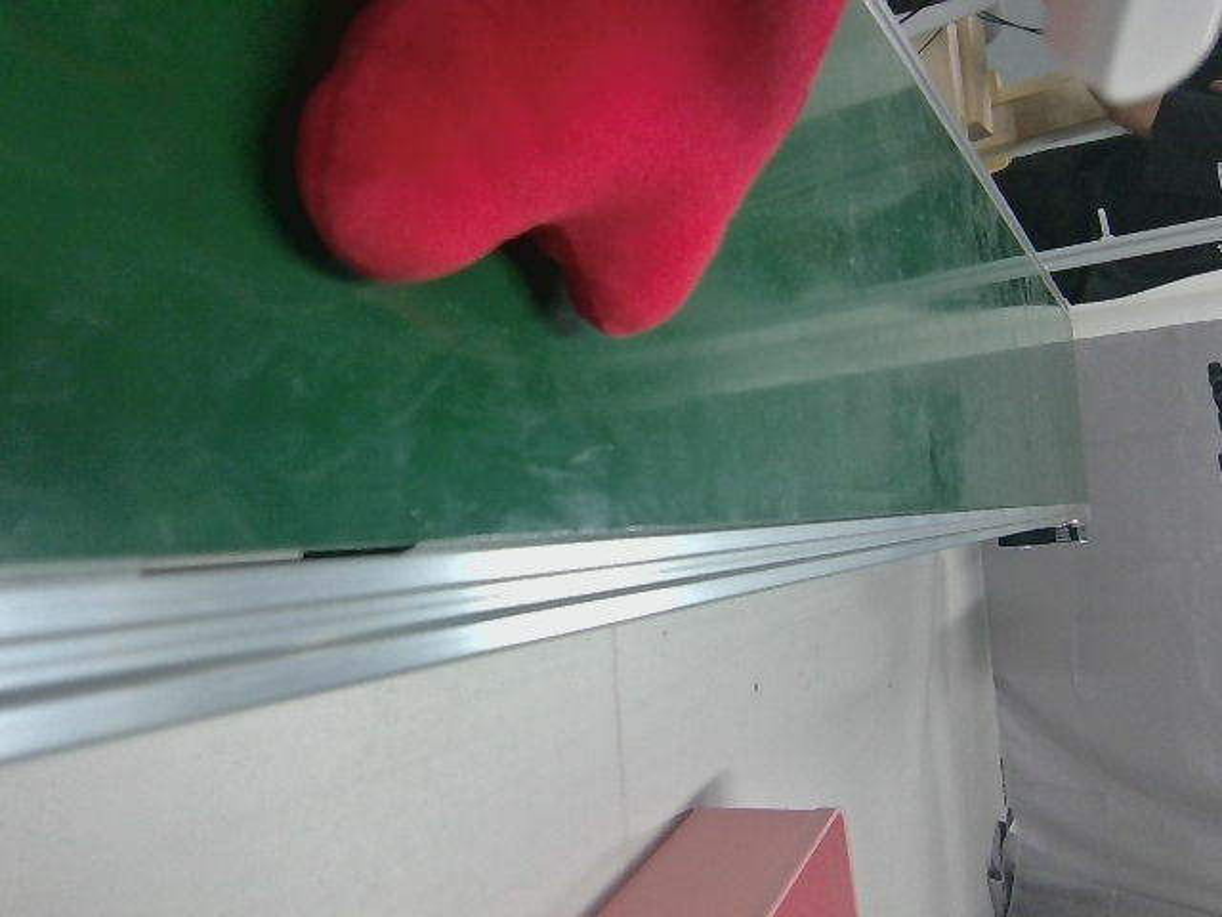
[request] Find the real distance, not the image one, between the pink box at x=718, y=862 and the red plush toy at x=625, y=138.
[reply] Best guess: 499 mm.
